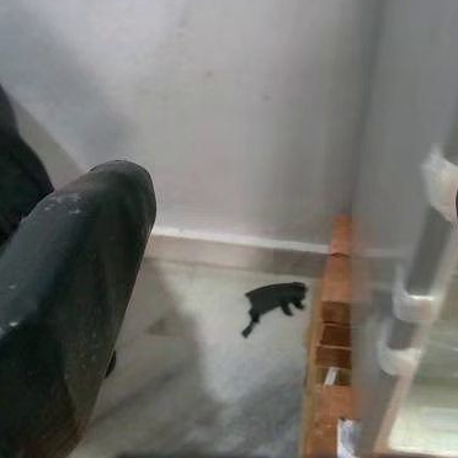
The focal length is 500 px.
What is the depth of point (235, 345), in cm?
90.9
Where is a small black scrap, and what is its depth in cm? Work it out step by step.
Pixel: (271, 297)
Edges: (249, 313), (305, 286)
Size in pixels = sqrt((305 - 249)^2 + (313 - 286)^2) = 62 px
Physical size: about 12.4 cm
Depth = focal length * physical size / size in pixels = 500 * 12.4 / 62 = 100.0 cm
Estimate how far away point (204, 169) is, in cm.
89.2
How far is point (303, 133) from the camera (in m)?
0.831
